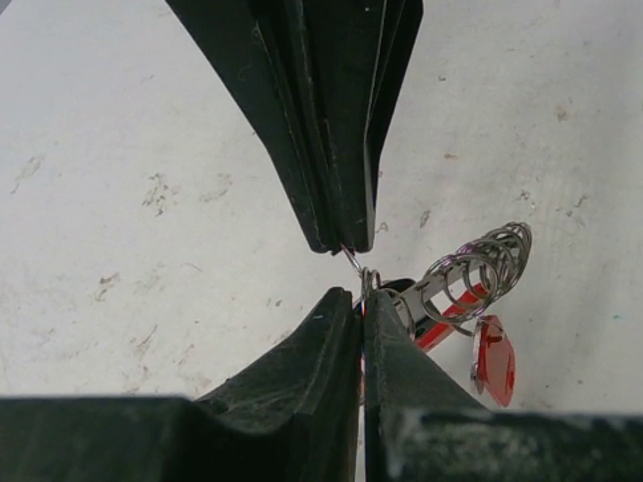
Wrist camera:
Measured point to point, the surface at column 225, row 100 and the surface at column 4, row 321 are 211 millimetres apart.
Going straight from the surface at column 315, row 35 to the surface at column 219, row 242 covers 253 millimetres.
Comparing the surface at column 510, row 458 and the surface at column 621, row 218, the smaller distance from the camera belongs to the surface at column 510, row 458.
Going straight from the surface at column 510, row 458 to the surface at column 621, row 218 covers 273 millimetres.
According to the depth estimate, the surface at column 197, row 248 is 366 millimetres from the camera.
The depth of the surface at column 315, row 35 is 119 millimetres.
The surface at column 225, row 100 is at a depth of 428 millimetres.
